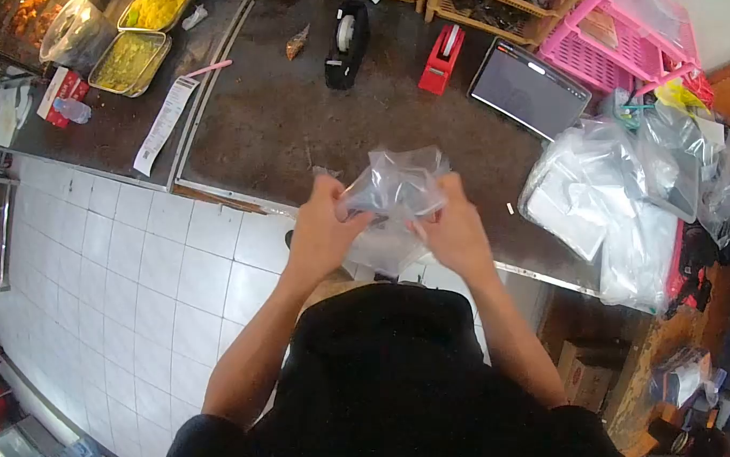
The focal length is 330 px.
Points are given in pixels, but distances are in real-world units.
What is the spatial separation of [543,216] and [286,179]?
1.923ft

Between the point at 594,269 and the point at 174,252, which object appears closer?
the point at 594,269

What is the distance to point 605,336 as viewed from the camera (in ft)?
2.384

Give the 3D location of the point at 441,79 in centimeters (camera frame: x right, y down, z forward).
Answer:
(17.1, -34.8, 69.5)

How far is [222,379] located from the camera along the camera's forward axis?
1.174 ft

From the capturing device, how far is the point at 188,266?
1.545 metres

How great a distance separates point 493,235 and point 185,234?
4.869 feet

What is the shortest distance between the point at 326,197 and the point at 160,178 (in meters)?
0.575

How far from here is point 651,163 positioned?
1.973 ft

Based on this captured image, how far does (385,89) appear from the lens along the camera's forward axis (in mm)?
723

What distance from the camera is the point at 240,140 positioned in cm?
72.1

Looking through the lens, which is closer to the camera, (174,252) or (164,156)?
(164,156)

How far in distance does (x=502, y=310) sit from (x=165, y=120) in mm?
864

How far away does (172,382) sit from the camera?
4.918ft

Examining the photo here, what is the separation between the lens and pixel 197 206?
1573 mm

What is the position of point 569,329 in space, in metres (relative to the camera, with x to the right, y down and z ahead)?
(0.673, 0.326, 0.902)

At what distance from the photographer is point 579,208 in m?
0.656

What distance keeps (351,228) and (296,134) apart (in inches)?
15.25

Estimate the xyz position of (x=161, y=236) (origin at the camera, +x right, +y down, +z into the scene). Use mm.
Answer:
(-1106, 23, 1542)

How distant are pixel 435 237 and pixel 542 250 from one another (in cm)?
43.1
